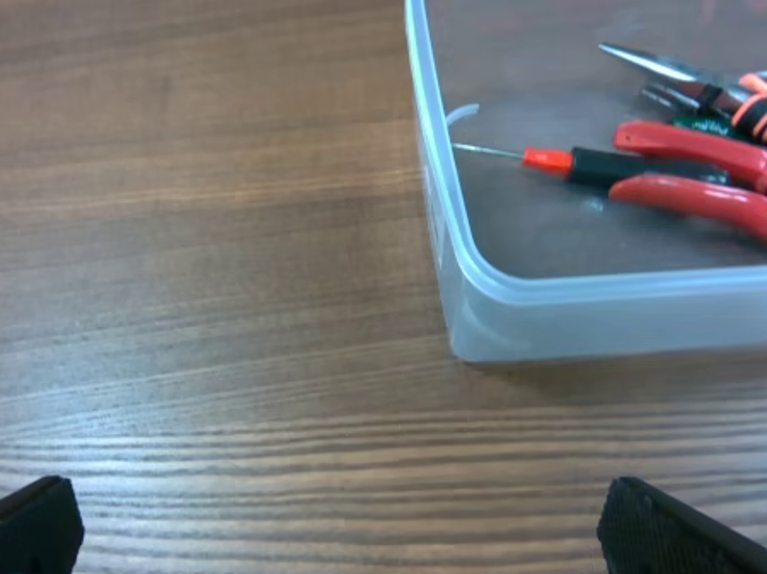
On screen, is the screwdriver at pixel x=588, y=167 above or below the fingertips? above
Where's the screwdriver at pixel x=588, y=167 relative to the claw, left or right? right
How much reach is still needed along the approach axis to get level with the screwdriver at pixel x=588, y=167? 206 mm
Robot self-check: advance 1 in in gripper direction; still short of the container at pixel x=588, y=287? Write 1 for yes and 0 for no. 1
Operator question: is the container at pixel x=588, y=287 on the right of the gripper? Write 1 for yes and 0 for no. 1
